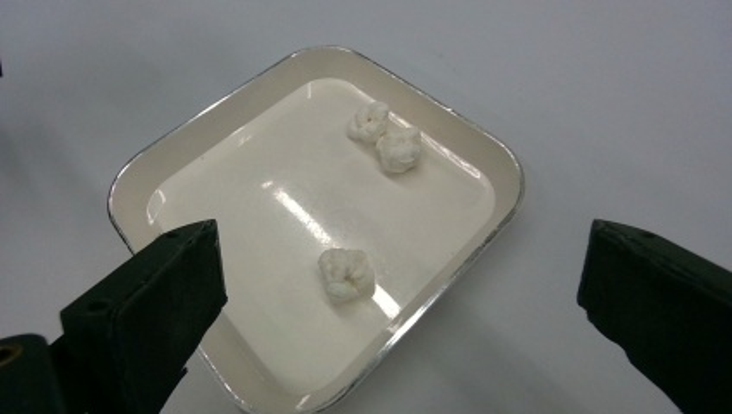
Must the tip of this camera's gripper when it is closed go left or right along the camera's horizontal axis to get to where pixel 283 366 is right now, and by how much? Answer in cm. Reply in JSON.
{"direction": "left", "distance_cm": 4.0}

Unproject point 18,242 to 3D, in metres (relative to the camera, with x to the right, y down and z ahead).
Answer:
(-0.172, 0.018, 0.185)

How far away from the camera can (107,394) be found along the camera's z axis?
5.7 cm

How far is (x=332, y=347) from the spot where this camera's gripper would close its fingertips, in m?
0.062

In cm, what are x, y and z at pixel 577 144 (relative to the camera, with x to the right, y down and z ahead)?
(10.7, -3.2, 18.9)

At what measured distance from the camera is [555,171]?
0.597 ft

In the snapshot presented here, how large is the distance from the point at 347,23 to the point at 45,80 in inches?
8.11

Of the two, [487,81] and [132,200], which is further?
[487,81]

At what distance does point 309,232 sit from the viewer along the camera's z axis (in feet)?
0.566

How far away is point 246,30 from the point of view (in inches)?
10.28

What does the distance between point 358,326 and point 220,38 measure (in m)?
0.220

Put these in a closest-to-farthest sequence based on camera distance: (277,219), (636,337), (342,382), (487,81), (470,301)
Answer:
(636,337)
(342,382)
(470,301)
(277,219)
(487,81)

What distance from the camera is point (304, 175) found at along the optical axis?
189mm

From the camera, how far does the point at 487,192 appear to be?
17.5cm

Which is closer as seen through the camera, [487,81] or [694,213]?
[694,213]

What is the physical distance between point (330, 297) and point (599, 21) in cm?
23.9

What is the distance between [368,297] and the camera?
0.154 metres

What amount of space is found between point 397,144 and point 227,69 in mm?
136

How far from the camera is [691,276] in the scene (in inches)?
2.51

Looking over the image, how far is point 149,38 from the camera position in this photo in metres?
0.264

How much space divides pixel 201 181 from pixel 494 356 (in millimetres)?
159

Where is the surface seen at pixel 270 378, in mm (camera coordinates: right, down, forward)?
(-36, 65, 141)

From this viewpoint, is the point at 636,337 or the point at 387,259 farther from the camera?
the point at 387,259

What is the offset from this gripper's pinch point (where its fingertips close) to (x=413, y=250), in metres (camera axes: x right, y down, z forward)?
(0.012, 0.013, 0.051)

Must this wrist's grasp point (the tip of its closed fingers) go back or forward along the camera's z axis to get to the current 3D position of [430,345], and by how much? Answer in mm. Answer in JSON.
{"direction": "forward", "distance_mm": 33}

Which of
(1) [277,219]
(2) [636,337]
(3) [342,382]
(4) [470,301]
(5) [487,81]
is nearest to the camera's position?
(2) [636,337]

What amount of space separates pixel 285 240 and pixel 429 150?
0.084m
